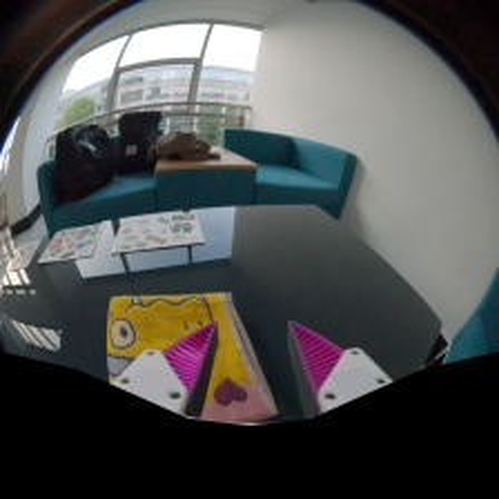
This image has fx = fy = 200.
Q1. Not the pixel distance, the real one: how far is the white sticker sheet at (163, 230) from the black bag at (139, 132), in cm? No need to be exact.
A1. 94 cm

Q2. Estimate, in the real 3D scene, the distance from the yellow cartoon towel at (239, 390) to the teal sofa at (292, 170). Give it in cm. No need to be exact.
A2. 141 cm

